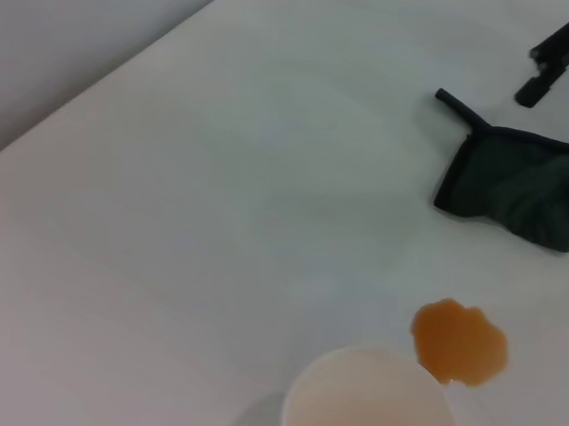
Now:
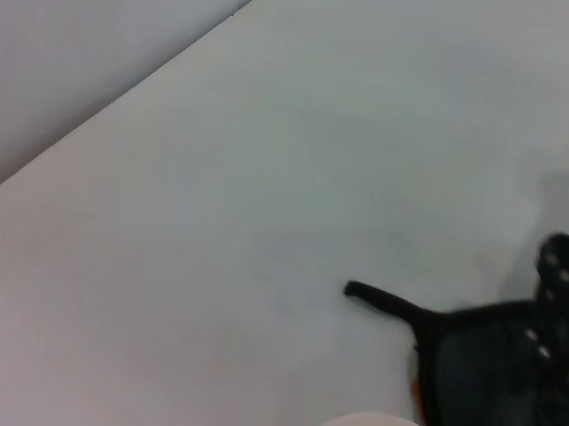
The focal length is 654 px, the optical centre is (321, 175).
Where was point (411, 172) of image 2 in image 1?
[415, 135]
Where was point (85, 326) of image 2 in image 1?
[106, 266]
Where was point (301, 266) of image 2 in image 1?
[307, 219]
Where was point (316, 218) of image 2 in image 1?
[323, 175]
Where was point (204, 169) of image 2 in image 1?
[217, 125]
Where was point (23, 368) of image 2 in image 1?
[48, 302]
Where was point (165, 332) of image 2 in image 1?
[180, 275]
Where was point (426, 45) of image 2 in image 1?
[435, 12]
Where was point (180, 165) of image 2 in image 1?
[195, 120]
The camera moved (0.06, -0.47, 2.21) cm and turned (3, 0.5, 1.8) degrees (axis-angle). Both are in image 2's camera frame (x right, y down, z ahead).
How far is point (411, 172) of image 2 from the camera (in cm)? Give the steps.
Same point in image 1: (415, 135)
Lens distortion: small
Corrected for the turn = (415, 135) rotated by (-3, -0.5, -1.8) degrees = (408, 166)
Parallax in y = 166 - 172 = -6 px, too small to triangulate
Estimated depth: about 47.8 cm
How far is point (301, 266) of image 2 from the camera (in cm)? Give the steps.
Same point in image 1: (307, 219)
Lens distortion: small
Corrected for the turn = (307, 219) rotated by (-3, -0.5, -1.8) degrees = (303, 254)
Parallax in y = 254 - 266 = -12 px
Pixels from centre = 254 - 175 = 79 px
Depth = (focal length * move down - pixels from centre * move ahead) / parallax = (654 * (-0.47) - 79 * 2.21) / (-12) = (-307.38 - 174.59) / (-12) = -481.97 / (-12) = 40.2 cm
